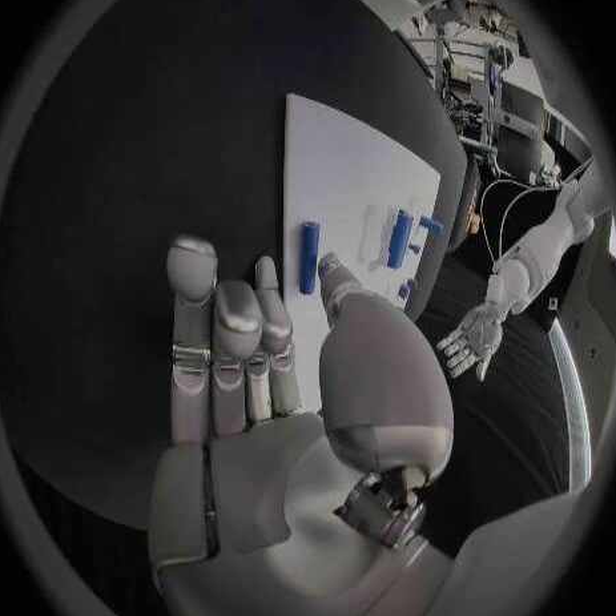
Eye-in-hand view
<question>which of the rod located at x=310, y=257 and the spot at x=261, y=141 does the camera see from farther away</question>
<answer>My answer is the rod located at x=310, y=257.</answer>
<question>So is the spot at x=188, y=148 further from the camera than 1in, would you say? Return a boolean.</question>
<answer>True</answer>
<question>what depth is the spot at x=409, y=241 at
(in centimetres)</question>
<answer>About 28.2cm from the camera.</answer>
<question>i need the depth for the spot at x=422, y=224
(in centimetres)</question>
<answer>It's roughly 27.4cm from the lens.</answer>
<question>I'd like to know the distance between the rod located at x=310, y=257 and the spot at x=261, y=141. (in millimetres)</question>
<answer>Best guess: 79mm.</answer>
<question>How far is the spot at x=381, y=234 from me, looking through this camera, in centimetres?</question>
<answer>About 20.8cm.</answer>
